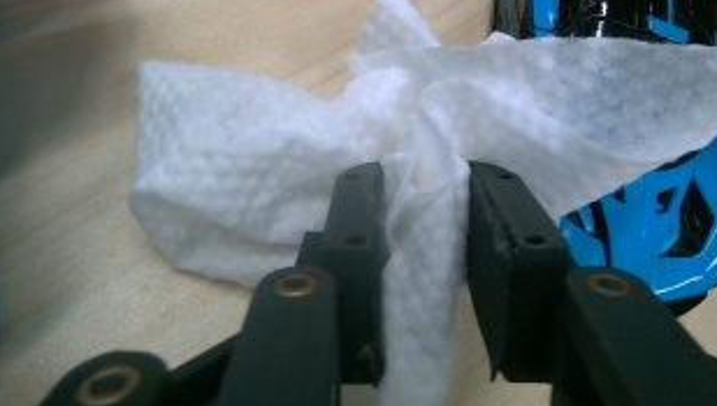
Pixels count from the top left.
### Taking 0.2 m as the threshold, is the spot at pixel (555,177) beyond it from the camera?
No.

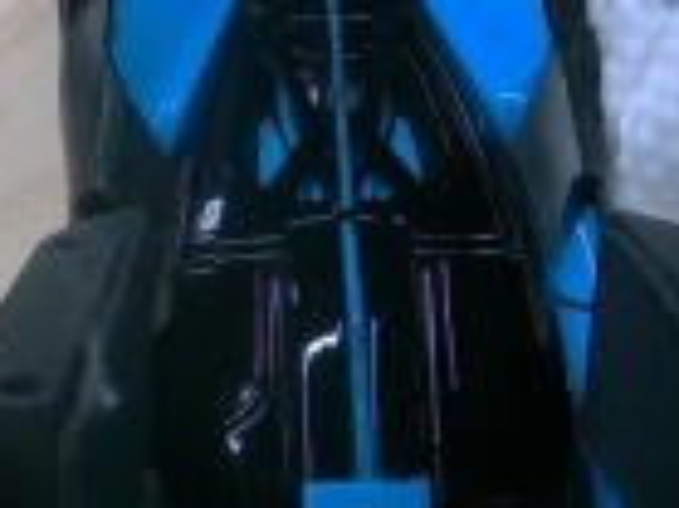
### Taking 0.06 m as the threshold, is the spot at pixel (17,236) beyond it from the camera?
Yes.

